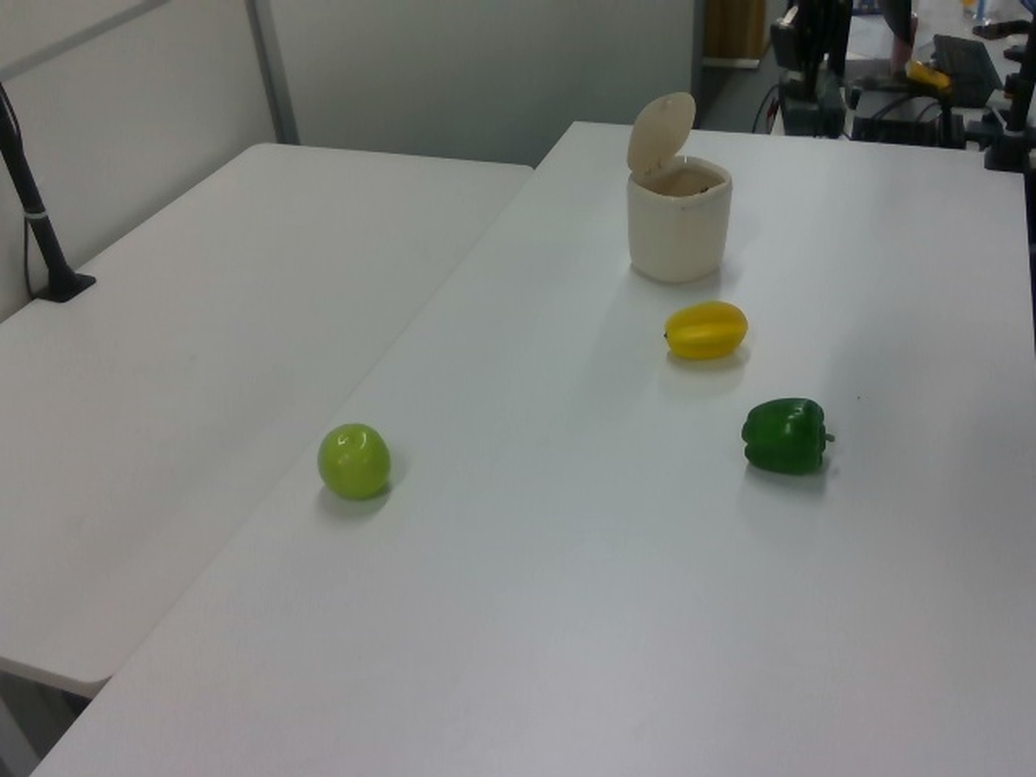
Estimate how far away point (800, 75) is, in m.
1.09
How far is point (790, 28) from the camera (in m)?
1.02
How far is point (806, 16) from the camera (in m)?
1.04
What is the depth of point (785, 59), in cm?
107.3
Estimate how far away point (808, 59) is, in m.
1.07
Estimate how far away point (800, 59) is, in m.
1.06
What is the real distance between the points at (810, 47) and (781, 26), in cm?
5.2
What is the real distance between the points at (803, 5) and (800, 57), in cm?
5.4
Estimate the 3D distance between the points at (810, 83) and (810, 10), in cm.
9.3
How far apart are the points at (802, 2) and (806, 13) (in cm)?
1.5
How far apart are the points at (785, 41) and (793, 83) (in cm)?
6.9
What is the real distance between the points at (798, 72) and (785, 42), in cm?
5.5
